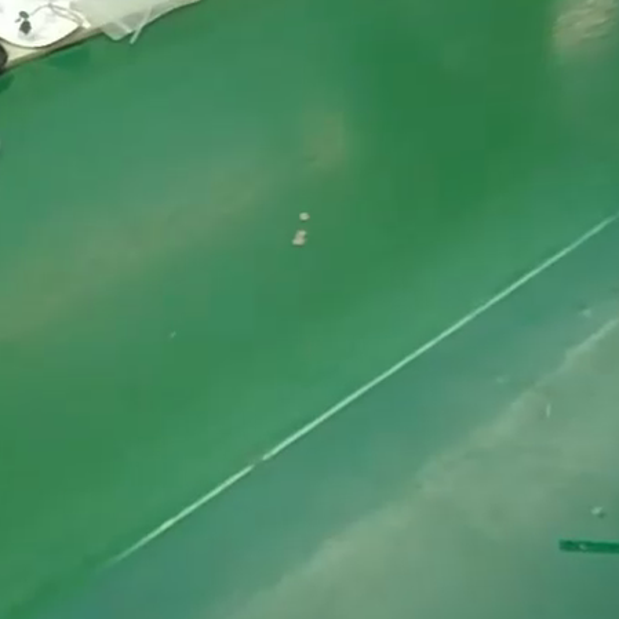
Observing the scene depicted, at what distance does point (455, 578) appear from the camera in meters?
0.390

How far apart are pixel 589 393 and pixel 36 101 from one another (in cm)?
45.8

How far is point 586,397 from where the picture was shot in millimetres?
457

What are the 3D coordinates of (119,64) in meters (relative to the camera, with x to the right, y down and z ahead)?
(-0.155, -0.200, 0.685)

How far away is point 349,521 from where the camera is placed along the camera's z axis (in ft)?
1.328

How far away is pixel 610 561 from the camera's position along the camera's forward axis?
1.309 ft

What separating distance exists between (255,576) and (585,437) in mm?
173

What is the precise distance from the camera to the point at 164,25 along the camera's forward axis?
0.691 meters

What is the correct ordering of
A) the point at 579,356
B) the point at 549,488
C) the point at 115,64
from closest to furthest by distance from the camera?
the point at 549,488
the point at 579,356
the point at 115,64

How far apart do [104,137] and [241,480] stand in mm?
374

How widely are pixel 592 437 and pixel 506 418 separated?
0.041 meters

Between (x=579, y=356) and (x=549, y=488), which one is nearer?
(x=549, y=488)

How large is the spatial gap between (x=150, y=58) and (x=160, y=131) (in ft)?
0.198

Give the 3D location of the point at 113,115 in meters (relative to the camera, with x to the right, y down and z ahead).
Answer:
(-0.160, -0.159, 0.689)

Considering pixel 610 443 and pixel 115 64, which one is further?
pixel 115 64

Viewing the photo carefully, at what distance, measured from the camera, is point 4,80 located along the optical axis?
2.143ft

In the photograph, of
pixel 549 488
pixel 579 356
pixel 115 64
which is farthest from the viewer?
pixel 115 64

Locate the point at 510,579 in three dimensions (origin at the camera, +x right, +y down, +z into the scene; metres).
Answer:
(0.084, 0.112, 0.393)

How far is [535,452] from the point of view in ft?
1.426

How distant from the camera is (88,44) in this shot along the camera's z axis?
0.676 m

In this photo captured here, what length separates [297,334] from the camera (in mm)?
729

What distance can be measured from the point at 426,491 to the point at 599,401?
0.107 m
